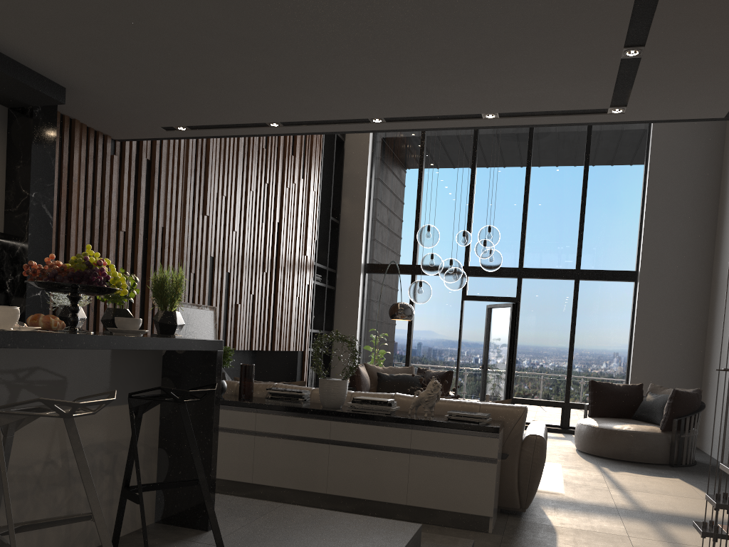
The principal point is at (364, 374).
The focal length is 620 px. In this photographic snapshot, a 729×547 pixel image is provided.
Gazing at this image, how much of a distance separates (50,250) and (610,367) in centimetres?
800

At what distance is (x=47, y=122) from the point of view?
13.4 ft

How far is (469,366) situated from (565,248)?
18.1 meters

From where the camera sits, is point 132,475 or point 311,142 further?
point 311,142

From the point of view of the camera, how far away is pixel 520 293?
9.80 metres

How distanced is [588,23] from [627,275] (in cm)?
724

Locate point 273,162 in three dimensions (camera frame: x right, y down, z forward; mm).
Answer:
(-1100, -2572, 7554)

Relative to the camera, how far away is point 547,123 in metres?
3.95

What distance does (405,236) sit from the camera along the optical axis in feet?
34.2

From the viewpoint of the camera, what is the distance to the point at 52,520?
2.03 metres

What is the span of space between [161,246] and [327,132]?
203cm

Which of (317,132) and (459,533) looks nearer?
(459,533)

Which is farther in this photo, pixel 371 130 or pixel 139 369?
pixel 371 130

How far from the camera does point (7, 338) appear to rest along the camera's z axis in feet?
5.87

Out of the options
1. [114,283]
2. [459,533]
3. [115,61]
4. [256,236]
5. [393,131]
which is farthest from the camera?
[256,236]

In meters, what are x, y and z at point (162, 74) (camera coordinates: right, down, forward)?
(-1.16, -1.73, 3.58)

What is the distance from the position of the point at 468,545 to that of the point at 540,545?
73cm

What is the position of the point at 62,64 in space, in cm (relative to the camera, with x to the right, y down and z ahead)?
(-172, -176, 354)

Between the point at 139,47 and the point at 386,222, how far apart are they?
7.45 metres

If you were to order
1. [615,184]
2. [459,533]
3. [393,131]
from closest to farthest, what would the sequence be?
[459,533]
[393,131]
[615,184]

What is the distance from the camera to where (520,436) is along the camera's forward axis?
437 cm

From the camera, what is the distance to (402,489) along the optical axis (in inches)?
166

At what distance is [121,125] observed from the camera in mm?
4549
